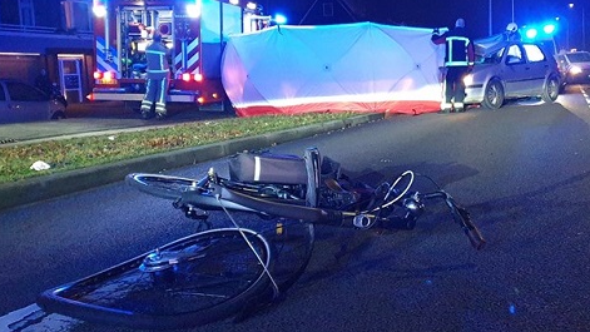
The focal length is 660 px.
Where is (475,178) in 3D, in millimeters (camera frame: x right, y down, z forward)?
(2075, 144, 7565)

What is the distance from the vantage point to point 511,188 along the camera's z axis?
6.95m

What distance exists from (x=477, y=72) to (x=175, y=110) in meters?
7.77

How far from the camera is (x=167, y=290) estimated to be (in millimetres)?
4078

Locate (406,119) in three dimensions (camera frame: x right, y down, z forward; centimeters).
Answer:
(257, -107, 1512)

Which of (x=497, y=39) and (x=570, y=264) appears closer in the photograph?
(x=570, y=264)

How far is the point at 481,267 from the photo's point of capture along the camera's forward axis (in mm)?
4524

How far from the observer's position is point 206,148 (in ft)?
32.0

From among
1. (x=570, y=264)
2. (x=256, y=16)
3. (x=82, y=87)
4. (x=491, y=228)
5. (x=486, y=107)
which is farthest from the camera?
(x=82, y=87)

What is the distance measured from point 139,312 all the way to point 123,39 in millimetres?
13763

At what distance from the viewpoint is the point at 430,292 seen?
13.4 feet

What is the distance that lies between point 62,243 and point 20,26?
25548 mm

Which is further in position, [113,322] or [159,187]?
[159,187]

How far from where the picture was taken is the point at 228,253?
4.64m

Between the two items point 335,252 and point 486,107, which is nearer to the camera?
point 335,252

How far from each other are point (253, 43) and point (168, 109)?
275cm

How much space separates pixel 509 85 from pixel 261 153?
540 inches

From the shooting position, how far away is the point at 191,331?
357 cm

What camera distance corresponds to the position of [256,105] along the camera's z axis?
54.2 ft

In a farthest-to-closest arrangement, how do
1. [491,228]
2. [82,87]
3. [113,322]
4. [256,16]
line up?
[82,87], [256,16], [491,228], [113,322]

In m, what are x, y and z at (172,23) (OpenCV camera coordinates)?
(-3.00, -3.49, 15.97)

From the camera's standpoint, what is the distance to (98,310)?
137 inches

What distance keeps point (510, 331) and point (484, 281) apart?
30.0 inches
